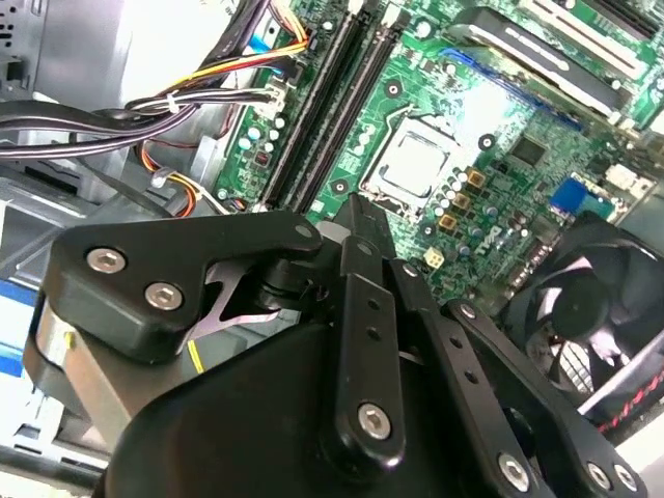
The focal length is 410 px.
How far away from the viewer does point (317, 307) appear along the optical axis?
0.360ft

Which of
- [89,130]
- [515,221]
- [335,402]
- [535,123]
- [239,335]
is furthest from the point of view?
[239,335]

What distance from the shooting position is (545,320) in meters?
0.255

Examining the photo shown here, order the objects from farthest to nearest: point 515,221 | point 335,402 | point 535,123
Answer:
point 515,221
point 535,123
point 335,402

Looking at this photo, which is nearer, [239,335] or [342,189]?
[342,189]

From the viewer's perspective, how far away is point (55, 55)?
278 millimetres

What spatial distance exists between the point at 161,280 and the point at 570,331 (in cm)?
22.7

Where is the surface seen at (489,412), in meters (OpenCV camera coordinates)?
(0.030, 0.032, 0.078)

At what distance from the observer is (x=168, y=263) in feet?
0.267

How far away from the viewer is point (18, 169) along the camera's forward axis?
0.297m

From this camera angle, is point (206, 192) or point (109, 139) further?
point (206, 192)

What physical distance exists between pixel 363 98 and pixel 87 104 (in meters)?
0.197

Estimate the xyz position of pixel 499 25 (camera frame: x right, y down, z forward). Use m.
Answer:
(0.079, -0.103, 0.191)

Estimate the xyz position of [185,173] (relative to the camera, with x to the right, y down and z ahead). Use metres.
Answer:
(-0.109, -0.054, 0.306)

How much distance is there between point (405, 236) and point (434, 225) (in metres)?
0.023

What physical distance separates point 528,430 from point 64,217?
222 mm

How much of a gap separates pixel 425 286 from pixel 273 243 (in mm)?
49

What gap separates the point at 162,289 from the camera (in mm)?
75

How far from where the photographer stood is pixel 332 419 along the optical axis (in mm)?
63

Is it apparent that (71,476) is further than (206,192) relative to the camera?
No

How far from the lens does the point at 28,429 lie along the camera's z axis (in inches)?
7.83

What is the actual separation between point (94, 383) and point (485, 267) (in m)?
0.306

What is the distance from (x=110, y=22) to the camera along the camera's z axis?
0.880ft
